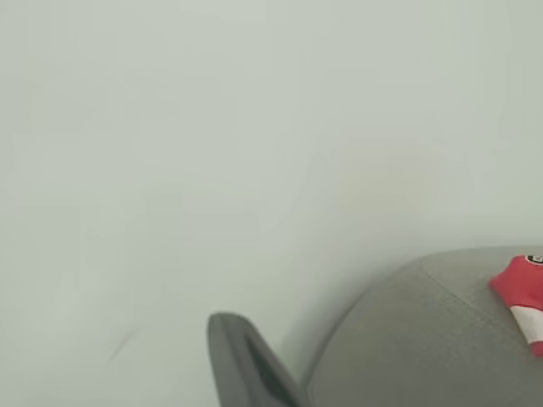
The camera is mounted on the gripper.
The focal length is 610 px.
(1) Less than 37 centimetres from the camera: is that where pixel x=257, y=262 is?
Solution: No
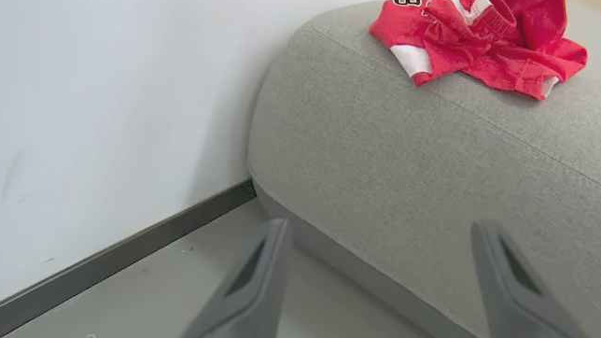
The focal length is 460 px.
(2) Less than 84 centimetres from the camera: is that where the grey seat near x=539, y=155 is?
Solution: Yes
